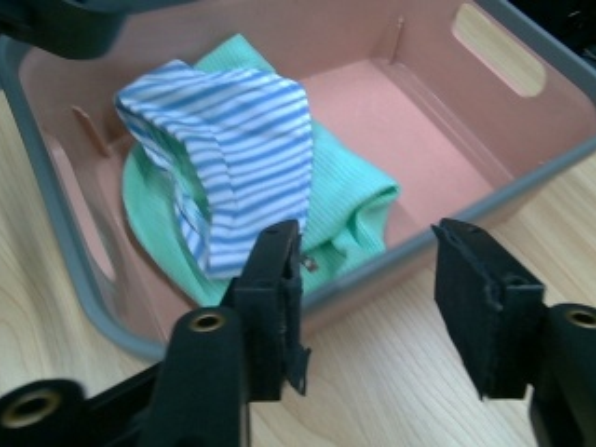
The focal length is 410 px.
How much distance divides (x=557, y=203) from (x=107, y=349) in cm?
29.9

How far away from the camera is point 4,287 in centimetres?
23.0

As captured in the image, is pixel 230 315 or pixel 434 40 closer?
pixel 230 315

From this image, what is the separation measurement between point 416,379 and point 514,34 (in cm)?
21.5

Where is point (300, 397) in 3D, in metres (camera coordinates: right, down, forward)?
(0.002, 0.087, 0.203)

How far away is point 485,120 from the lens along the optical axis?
0.28 m

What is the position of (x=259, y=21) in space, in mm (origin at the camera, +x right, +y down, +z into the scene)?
(-24, -132, 265)

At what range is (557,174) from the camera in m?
0.18

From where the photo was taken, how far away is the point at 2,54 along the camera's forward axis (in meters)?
0.19

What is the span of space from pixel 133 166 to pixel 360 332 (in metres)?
0.17

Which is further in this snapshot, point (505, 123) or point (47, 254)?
point (505, 123)

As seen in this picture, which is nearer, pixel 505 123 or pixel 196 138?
pixel 196 138

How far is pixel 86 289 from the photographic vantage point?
13.5cm

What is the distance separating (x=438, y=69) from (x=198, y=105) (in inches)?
7.14

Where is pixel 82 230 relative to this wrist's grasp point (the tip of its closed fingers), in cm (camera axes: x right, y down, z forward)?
(-10.0, -0.4, 5.0)

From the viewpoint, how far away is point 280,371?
7.6 cm

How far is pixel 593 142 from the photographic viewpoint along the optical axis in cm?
18.2

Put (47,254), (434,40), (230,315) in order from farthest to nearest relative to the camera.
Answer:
(434,40) → (47,254) → (230,315)

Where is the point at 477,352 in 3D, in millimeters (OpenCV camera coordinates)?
(34, 25, 74)

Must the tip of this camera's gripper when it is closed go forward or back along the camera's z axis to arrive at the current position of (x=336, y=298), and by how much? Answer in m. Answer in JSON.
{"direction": "forward", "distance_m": 0.033}

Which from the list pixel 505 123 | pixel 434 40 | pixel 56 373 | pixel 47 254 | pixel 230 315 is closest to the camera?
pixel 230 315

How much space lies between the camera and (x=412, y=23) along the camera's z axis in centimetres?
30.4

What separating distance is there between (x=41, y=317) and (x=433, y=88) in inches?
11.81

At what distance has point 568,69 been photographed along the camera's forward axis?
21.9cm

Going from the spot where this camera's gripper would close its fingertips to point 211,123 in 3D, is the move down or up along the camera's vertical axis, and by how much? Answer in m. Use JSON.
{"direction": "up", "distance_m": 0.067}

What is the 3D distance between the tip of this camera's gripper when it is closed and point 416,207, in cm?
16.3

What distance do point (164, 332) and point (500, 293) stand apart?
186 mm
